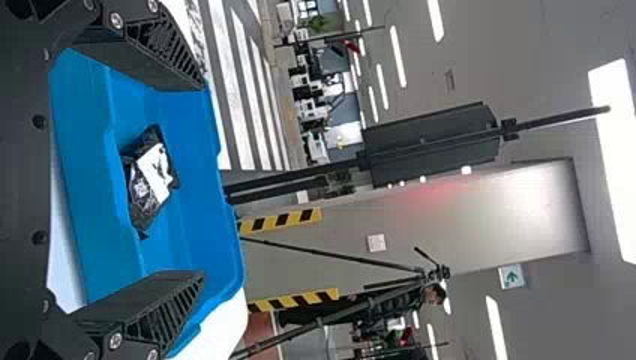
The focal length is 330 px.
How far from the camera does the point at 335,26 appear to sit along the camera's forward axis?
24.456 ft

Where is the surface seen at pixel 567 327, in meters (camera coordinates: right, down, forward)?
(2.140, 1.308, 2.824)

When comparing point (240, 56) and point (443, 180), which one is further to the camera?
point (240, 56)

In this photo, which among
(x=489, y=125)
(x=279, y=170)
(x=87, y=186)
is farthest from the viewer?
(x=279, y=170)

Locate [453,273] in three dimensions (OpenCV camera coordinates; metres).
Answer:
(0.993, 0.726, 2.466)

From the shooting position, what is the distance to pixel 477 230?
8.037ft

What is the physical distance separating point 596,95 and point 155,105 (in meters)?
2.575

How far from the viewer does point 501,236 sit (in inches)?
96.00

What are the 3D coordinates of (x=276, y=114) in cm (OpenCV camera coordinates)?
(-93.6, -128.9, 659.3)

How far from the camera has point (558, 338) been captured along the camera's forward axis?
9.785 feet

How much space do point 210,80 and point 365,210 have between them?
6.078ft

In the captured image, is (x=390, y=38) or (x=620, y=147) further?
(x=390, y=38)

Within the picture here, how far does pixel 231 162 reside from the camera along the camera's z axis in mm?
3186

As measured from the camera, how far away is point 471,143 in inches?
67.84

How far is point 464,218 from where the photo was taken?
2456mm

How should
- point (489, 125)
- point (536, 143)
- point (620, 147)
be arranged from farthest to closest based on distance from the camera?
point (536, 143) > point (620, 147) > point (489, 125)

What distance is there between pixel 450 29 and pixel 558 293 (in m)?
3.188

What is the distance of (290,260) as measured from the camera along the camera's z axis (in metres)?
2.545

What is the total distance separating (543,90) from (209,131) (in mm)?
2924

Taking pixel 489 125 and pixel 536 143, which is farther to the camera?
pixel 536 143

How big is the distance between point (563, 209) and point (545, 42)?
1277 mm

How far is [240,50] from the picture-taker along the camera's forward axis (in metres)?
4.403

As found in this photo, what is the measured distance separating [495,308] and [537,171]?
2.543m
